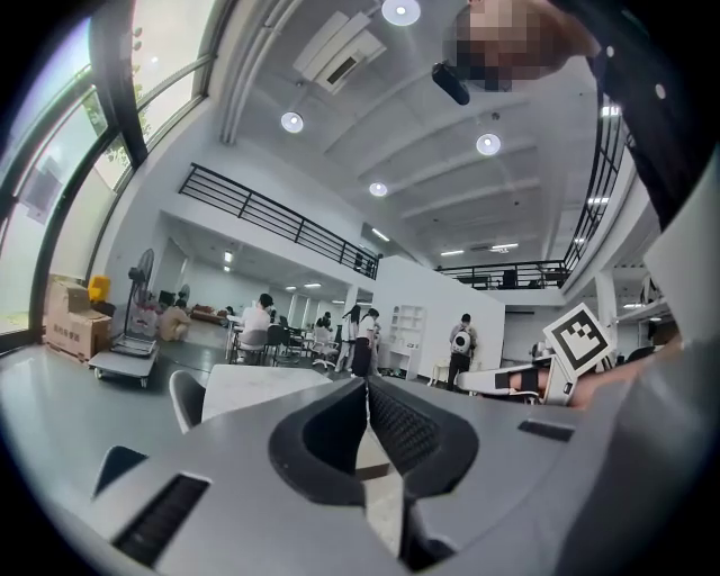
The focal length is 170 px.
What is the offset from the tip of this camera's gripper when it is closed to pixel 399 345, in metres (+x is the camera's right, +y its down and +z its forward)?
(0.952, 1.405, 4.231)

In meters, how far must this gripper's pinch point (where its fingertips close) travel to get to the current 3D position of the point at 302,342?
3.881

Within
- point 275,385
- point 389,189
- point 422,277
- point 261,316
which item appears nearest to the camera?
point 275,385

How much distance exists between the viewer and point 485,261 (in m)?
7.368

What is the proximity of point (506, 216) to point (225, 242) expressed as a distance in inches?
374.24

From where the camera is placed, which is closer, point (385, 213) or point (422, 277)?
point (422, 277)

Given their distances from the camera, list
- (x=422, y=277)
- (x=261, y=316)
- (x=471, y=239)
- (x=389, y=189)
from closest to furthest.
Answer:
(x=261, y=316) → (x=422, y=277) → (x=389, y=189) → (x=471, y=239)

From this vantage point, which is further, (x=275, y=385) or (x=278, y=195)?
(x=278, y=195)

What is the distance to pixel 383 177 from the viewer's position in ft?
16.949

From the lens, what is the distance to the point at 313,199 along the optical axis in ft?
14.807

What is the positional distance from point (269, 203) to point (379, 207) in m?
3.997

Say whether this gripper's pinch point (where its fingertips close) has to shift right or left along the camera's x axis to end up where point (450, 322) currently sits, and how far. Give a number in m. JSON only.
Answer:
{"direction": "right", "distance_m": 2.066}

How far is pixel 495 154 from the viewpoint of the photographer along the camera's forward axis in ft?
10.807

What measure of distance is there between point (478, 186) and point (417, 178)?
2.099 meters

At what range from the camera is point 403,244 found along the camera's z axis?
721.1 cm

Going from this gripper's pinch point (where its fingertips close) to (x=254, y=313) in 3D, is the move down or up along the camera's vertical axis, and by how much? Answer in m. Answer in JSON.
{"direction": "down", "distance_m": 0.275}

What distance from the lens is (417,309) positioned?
14.315 ft

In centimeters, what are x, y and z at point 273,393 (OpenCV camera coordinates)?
(-40.6, 46.2, 64.9)

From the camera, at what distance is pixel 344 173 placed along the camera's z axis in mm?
5067

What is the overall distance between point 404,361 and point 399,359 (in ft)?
0.427

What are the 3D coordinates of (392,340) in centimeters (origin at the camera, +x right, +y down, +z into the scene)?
(78.7, 137.2, 459.0)

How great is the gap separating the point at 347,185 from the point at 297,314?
585.4 cm

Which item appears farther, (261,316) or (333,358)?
(333,358)

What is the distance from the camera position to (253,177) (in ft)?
10.956

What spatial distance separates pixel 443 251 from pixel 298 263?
733.4cm

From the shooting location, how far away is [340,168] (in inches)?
196.93

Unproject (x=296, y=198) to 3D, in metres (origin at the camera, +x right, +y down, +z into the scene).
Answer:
(-1.852, -2.555, 4.159)
